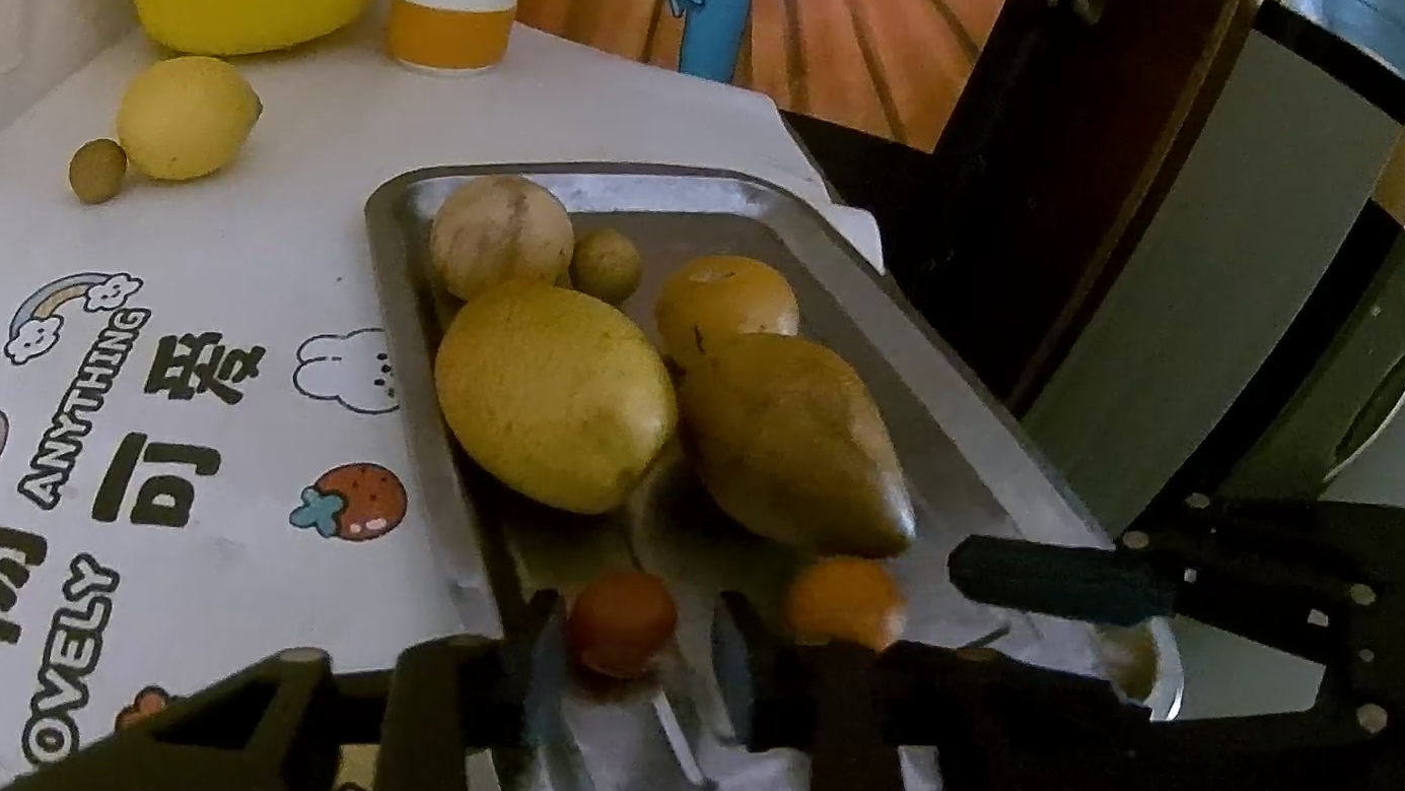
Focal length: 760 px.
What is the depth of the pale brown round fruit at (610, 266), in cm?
25.3
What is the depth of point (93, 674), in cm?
12.6
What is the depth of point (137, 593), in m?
0.144
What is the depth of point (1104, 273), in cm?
71.9
